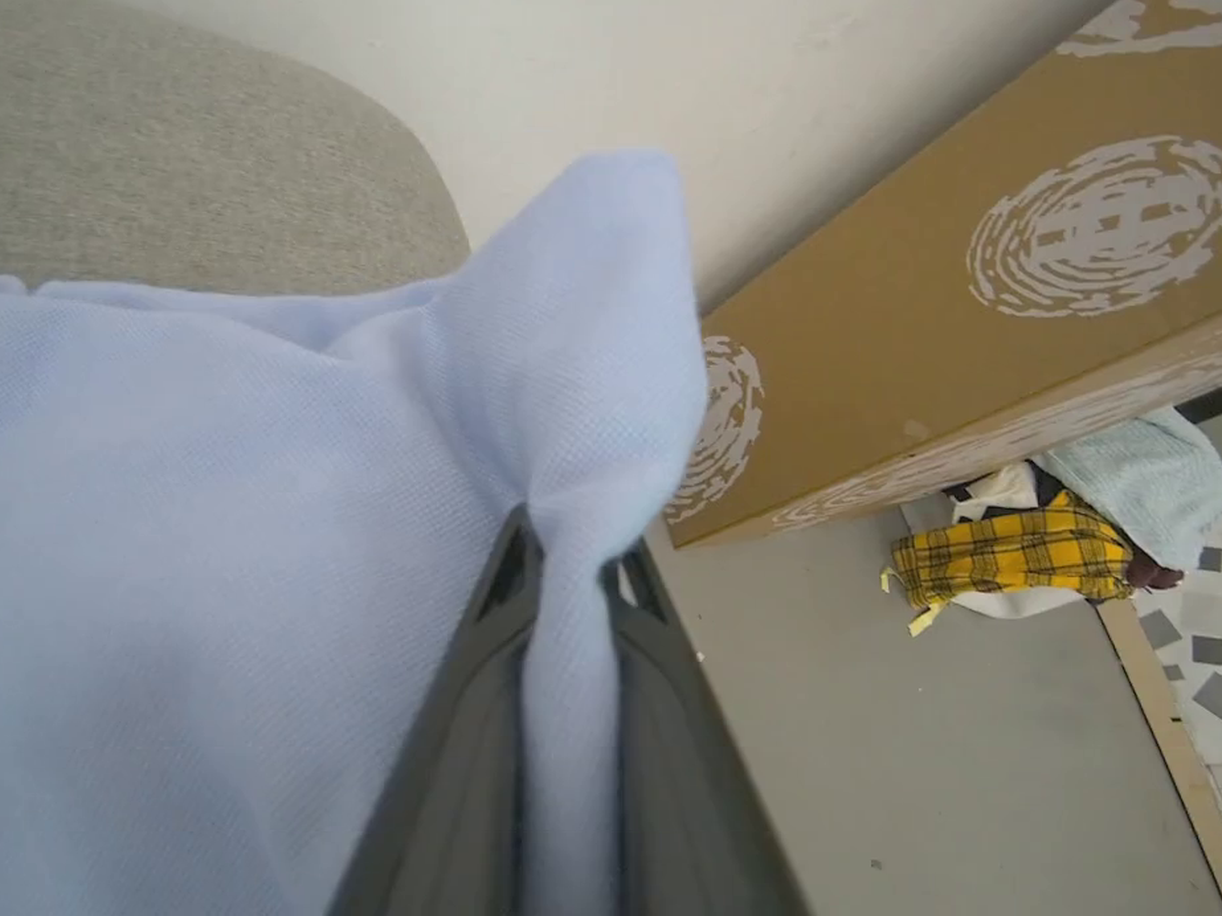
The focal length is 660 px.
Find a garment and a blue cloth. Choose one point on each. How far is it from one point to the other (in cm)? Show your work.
Garment: pixel (1141, 467), depth ≈ 76.0 cm
Blue cloth: pixel (113, 417), depth ≈ 13.1 cm
Difference in the image plane ≈ 77.5 cm
Depth difference = 76.0 − 13.1 = 62.9 cm
Straight-line distance = √(difference in the image plane² + depth difference²) = √(77.5² + 62.9²) = 99.8 cm
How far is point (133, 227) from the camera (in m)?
0.228
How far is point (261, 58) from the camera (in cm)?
32.8
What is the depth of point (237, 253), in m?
0.248
